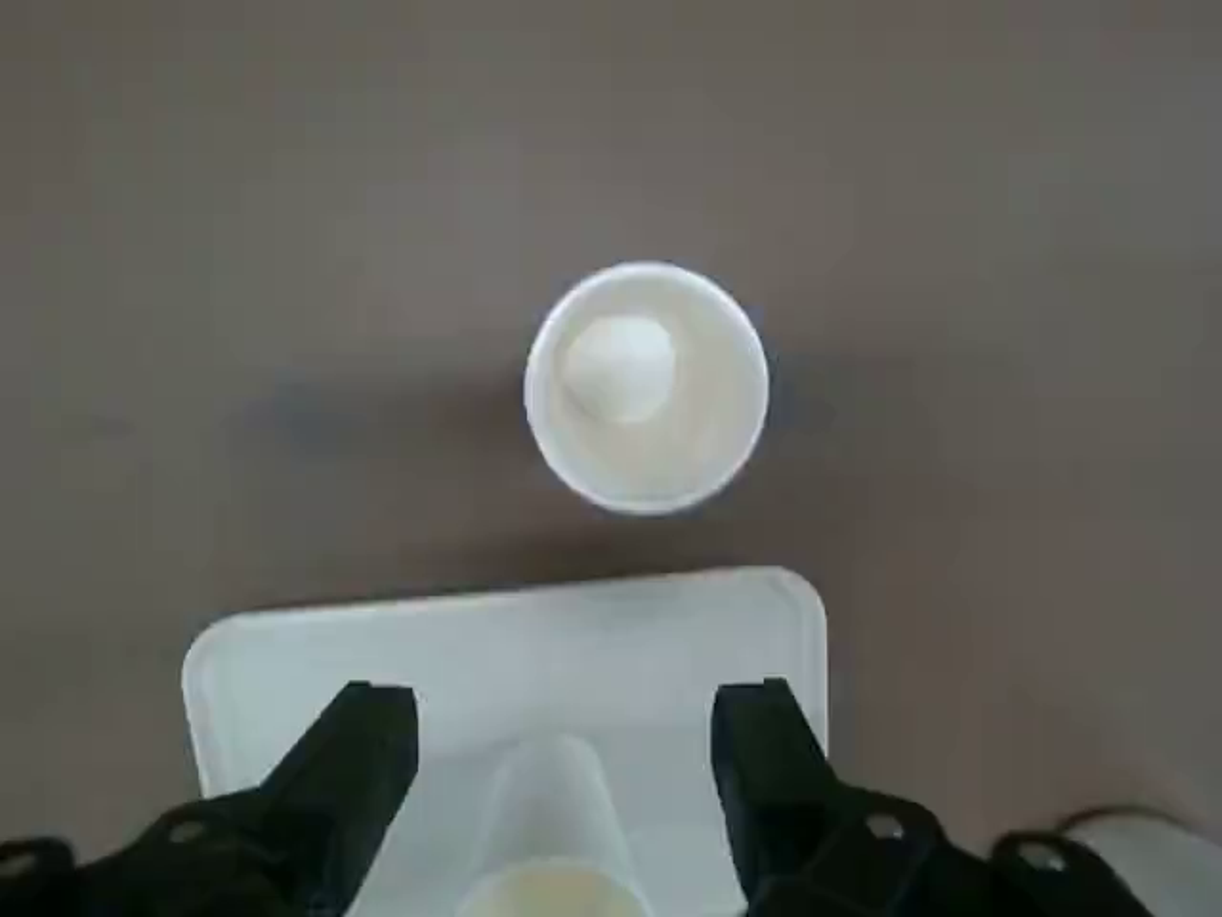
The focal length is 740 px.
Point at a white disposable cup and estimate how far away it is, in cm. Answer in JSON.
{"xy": [659, 463], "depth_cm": 27.6}
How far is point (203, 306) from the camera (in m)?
0.319
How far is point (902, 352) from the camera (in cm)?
34.8
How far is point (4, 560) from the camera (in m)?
0.331
